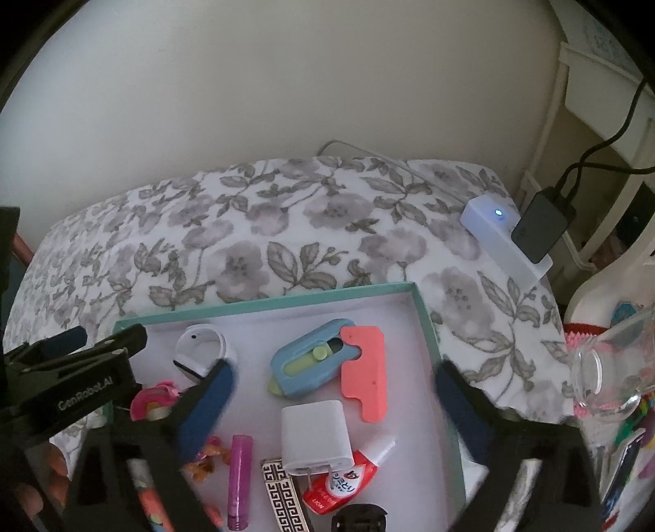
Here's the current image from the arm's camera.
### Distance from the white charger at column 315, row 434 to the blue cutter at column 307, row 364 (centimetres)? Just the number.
5.3

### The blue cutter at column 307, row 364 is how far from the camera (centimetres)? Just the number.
17.3

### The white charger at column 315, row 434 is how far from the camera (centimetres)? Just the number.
13.0

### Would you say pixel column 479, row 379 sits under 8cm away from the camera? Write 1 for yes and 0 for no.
0

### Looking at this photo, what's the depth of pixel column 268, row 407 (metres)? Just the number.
0.170

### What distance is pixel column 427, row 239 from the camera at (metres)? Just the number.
0.244

